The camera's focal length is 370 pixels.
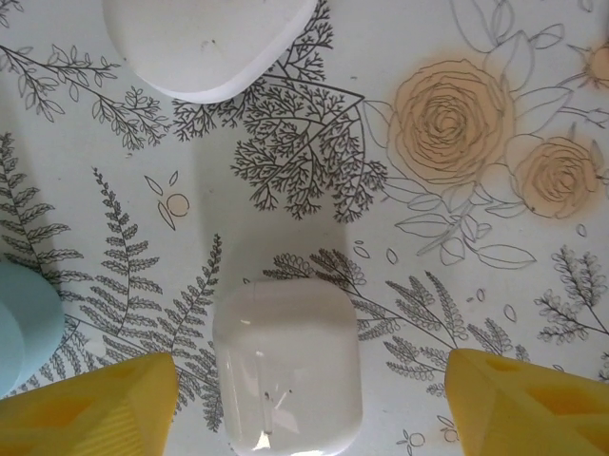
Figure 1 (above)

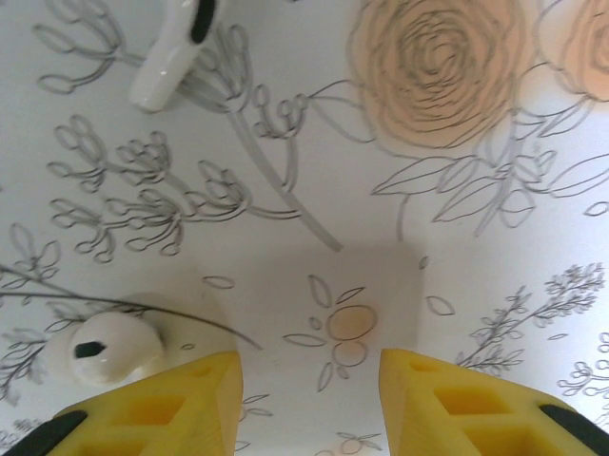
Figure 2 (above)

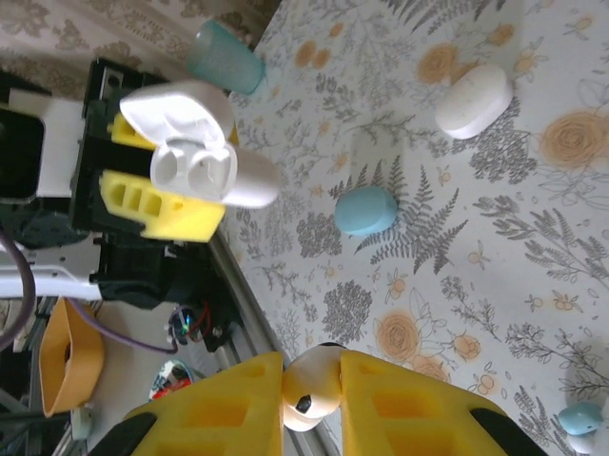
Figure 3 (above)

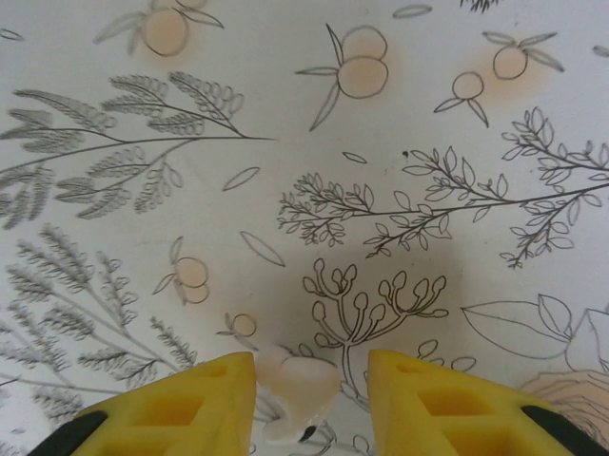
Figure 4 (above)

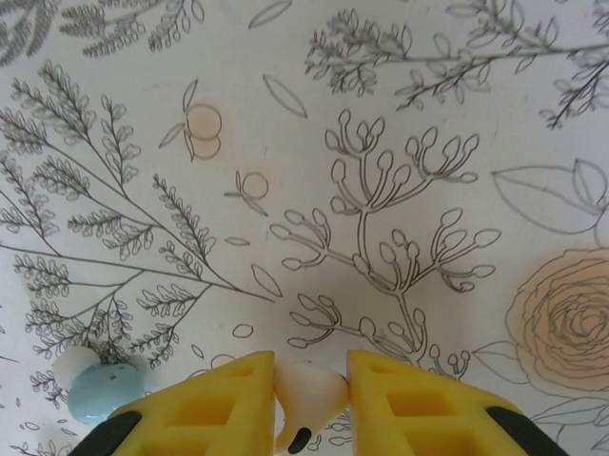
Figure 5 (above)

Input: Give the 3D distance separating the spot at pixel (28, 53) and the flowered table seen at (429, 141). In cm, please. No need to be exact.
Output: 11
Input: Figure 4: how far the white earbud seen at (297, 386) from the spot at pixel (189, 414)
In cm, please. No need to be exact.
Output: 3
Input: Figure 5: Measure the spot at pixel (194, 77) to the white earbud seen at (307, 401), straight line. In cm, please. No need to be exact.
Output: 8
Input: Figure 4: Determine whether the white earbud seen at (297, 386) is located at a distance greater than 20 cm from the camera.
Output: No.
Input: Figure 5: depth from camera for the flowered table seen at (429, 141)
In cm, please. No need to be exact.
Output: 9
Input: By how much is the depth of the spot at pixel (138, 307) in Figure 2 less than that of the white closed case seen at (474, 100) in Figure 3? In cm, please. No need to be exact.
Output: 20
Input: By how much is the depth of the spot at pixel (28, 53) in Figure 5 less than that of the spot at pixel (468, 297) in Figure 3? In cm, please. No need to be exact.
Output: 18
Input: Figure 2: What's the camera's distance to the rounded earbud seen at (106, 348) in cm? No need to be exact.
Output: 8
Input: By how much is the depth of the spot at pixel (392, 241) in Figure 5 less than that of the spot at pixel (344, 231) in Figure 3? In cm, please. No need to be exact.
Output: 26
